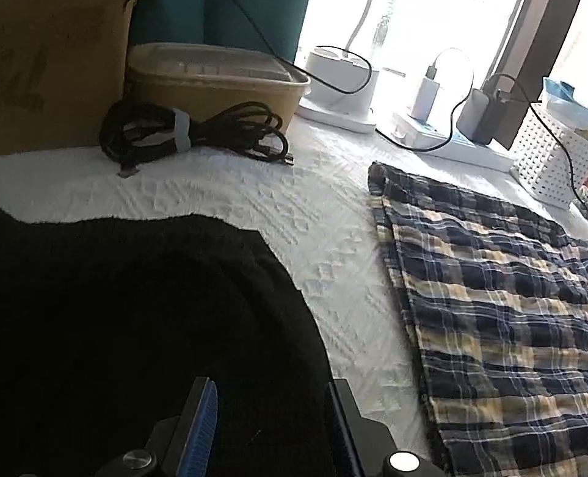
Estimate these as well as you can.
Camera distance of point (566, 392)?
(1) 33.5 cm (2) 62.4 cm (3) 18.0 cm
(3)
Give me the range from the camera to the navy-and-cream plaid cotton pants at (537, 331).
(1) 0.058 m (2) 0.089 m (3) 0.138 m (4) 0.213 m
(4)
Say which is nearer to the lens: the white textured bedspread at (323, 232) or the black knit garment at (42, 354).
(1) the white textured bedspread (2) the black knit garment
(2)
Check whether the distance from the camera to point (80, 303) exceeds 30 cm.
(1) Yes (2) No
(2)
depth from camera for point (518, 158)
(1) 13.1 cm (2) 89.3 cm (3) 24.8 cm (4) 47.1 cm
(4)
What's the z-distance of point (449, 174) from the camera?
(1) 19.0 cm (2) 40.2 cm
(2)
